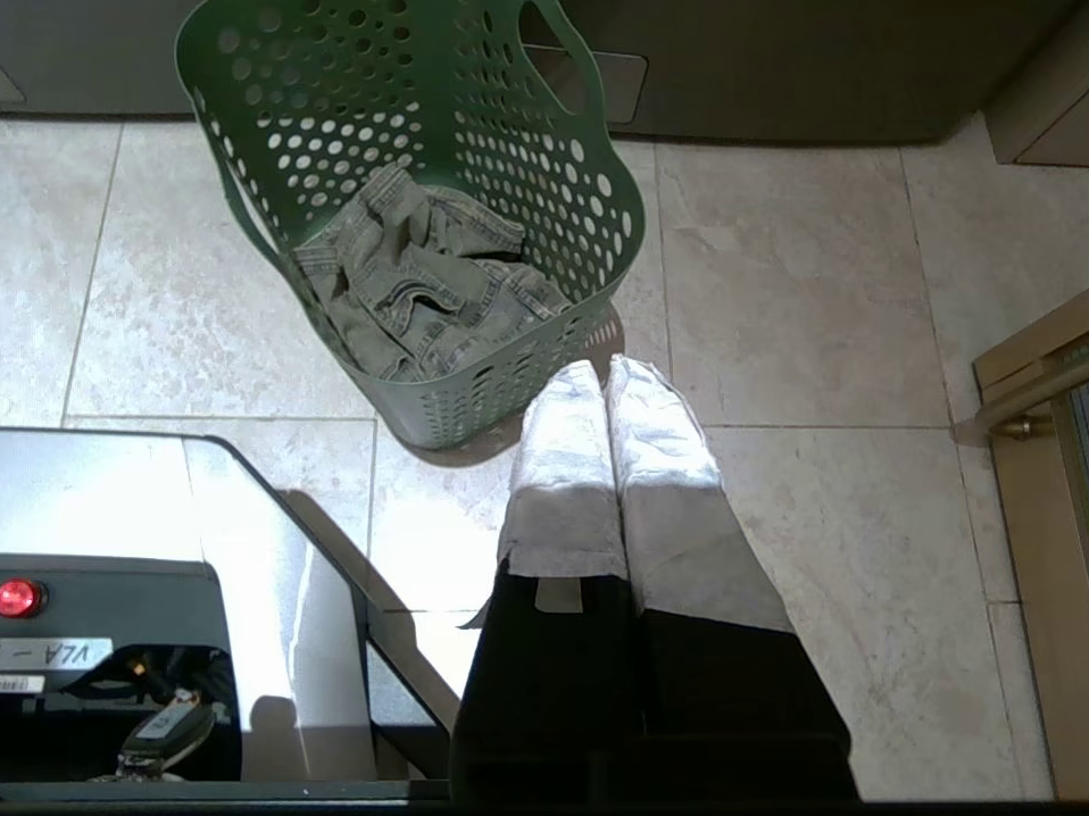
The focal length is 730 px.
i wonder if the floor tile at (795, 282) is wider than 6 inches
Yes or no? yes
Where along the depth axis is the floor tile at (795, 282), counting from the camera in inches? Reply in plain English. That's 34.8 inches.
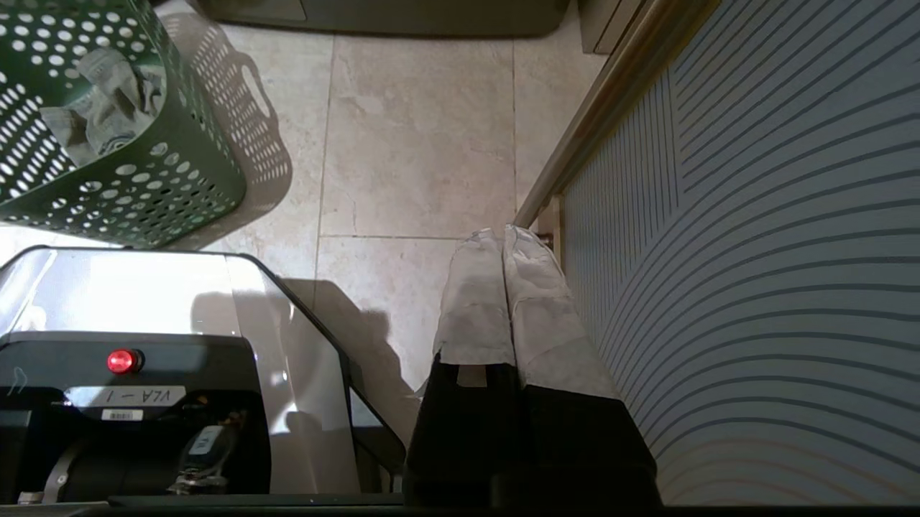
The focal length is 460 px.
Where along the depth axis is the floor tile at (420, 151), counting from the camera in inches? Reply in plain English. That's 31.6 inches.
